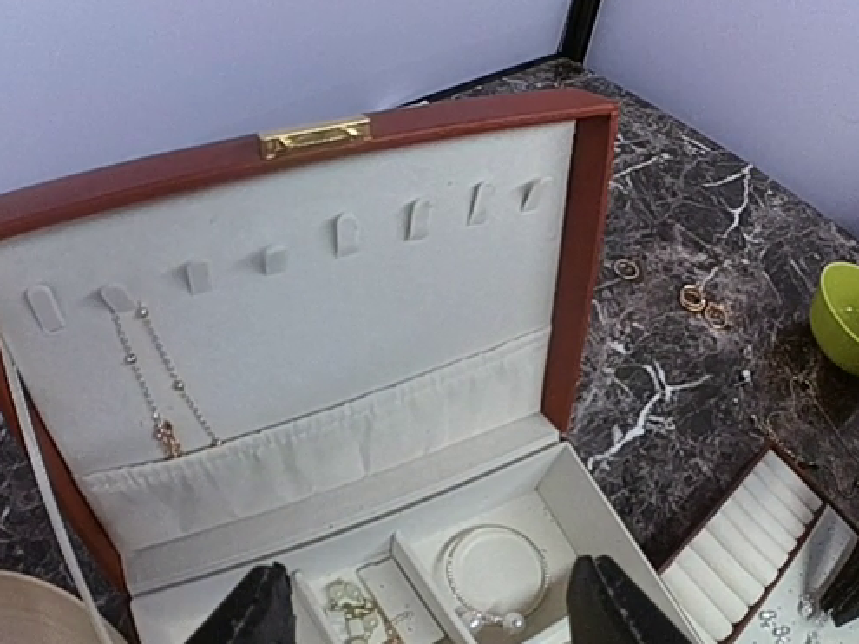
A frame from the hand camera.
From the camera's view, relative to the beige plate near (7, 620), the box near (339, 308) is on the right.
The vertical direction in the picture that takes the beige plate near (7, 620) to the box near (339, 308) is up.
